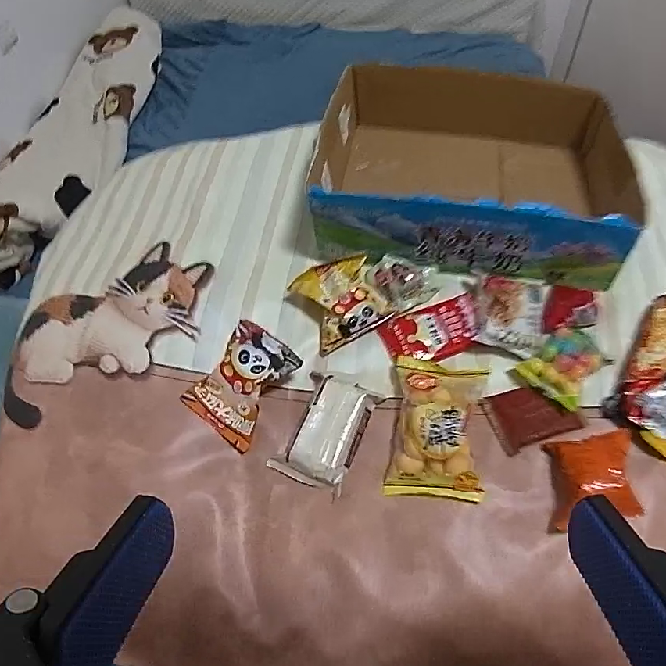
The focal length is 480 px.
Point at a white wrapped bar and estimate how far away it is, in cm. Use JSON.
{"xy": [324, 435], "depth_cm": 40.9}
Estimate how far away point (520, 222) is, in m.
0.405
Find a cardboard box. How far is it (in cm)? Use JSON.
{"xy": [468, 237], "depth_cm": 43.8}
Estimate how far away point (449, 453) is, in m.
0.395
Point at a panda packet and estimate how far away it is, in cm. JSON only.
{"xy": [241, 398], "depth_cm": 42.0}
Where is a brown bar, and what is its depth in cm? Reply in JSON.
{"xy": [531, 417], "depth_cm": 42.4}
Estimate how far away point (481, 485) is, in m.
0.402
